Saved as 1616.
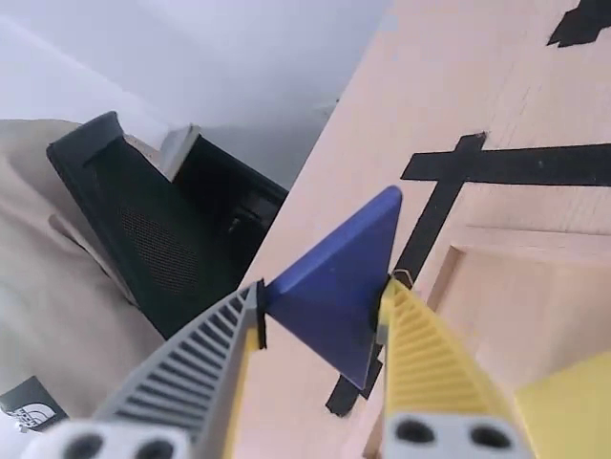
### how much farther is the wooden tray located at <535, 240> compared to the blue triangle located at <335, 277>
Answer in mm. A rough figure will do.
54 mm.

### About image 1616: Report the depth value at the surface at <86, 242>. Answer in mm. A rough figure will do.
466 mm.

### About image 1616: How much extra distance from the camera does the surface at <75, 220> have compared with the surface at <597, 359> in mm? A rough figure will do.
339 mm.

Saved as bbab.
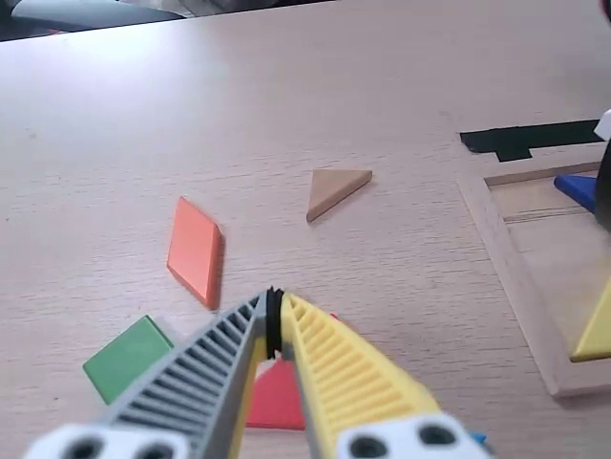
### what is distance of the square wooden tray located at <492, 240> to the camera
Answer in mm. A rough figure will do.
219 mm.

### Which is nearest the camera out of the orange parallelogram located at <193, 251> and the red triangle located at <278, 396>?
The red triangle.

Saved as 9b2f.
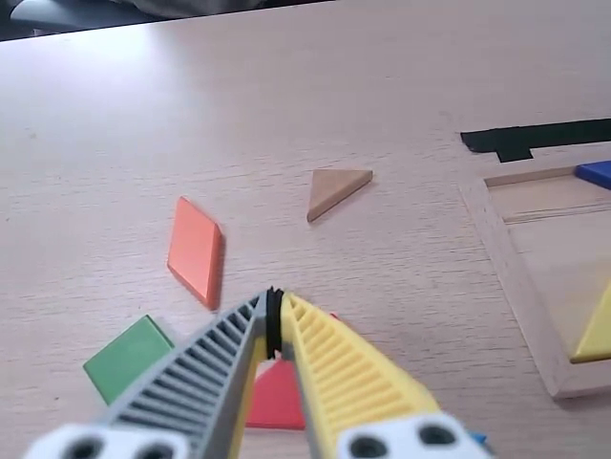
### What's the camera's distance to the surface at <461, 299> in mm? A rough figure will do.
205 mm.

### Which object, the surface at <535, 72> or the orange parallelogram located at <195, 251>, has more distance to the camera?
The surface at <535, 72>.

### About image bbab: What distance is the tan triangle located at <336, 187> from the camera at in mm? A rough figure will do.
247 mm.

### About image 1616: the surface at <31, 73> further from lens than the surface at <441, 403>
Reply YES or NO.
YES.

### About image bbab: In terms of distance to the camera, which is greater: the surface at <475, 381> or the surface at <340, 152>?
The surface at <340, 152>.

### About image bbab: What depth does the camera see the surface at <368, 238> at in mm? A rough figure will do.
230 mm.

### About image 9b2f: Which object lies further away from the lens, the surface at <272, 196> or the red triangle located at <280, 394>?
The surface at <272, 196>.

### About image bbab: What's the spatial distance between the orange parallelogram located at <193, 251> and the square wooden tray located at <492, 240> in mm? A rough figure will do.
153 mm.

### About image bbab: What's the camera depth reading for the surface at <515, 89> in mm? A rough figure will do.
281 mm.

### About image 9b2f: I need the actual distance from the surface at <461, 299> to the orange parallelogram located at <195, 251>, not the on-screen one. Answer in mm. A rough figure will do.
135 mm.

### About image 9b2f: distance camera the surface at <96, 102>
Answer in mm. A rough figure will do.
326 mm.

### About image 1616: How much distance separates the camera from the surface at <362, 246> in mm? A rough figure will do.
116 mm.

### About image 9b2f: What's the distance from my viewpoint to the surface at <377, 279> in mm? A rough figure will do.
216 mm.

